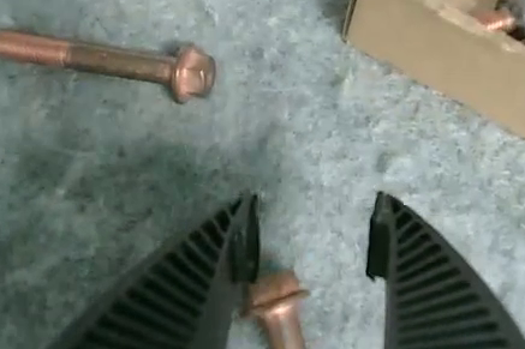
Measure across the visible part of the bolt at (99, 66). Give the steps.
Actual span: about 6.8 cm
Edge pixels: (8, 59), (215, 75)
Span in pixels = sqrt((215 - 8)^2 + (75 - 59)^2) = 208 px
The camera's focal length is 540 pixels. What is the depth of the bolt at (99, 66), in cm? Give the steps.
Distance from the camera = focal length * actual span / span in pixels = 540 * 6.8 / 208 = 17.7 cm
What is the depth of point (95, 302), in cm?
8.8
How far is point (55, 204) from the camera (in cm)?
16.3
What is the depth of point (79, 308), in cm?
15.2
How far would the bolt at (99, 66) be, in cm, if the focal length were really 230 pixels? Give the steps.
Distance from the camera = focal length * actual span / span in pixels = 230 * 6.8 / 208 = 7.5 cm
